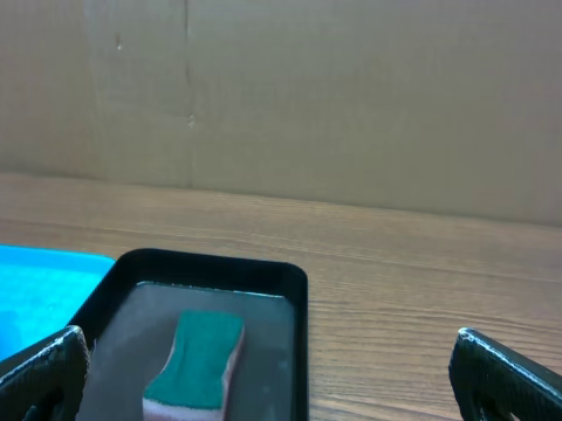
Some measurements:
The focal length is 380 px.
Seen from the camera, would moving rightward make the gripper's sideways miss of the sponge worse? Yes.
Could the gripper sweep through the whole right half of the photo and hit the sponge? No.
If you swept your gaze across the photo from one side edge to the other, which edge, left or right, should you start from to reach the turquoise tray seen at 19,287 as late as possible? Right.
